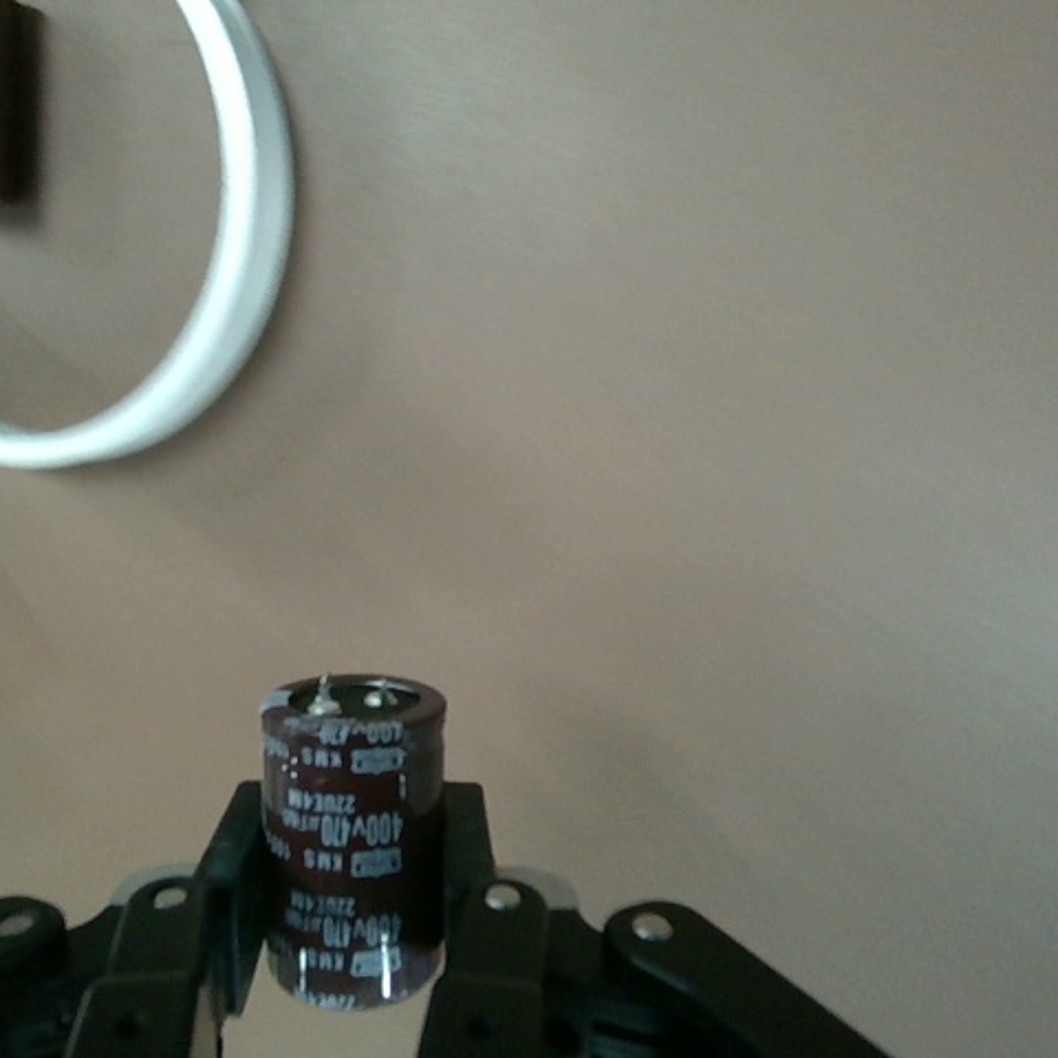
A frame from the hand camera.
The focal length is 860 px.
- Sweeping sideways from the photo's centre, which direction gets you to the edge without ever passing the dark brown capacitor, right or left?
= right
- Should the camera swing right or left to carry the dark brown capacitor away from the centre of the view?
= right
